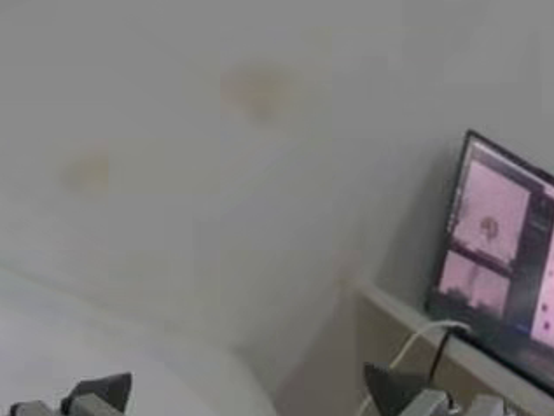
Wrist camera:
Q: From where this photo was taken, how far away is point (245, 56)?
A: ~73.0 cm.
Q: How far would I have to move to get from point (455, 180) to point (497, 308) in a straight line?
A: ~17.8 cm.
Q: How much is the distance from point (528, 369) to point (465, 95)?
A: ~40.8 cm.
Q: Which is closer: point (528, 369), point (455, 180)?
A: Point (528, 369).
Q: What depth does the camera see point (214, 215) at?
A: ~74.2 cm.
